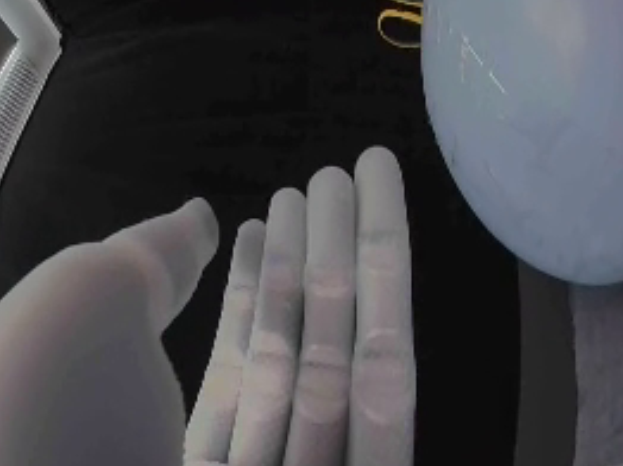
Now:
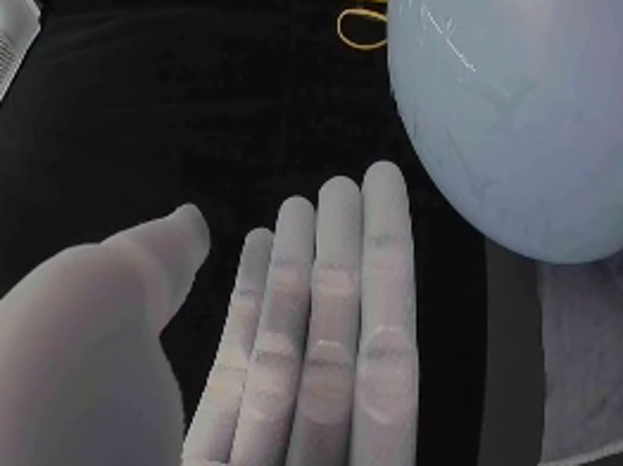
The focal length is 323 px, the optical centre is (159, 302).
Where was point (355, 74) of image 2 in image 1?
[385, 83]
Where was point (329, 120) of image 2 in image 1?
[354, 130]
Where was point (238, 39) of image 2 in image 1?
[260, 52]
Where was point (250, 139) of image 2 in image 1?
[276, 153]
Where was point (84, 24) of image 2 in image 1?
[105, 45]
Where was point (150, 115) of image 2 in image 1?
[175, 133]
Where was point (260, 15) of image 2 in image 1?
[280, 27]
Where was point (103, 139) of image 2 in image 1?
[129, 158]
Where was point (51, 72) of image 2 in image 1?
[74, 94]
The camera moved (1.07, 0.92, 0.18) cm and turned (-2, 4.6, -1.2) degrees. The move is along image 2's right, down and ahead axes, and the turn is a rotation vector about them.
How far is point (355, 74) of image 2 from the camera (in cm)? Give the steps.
In image 1: (385, 83)
Lens distortion: too large to triangulate
Depth ≈ 68.2 cm
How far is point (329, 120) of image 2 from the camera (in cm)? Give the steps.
In image 1: (354, 130)
Lens distortion: too large to triangulate
Depth ≈ 68.3 cm
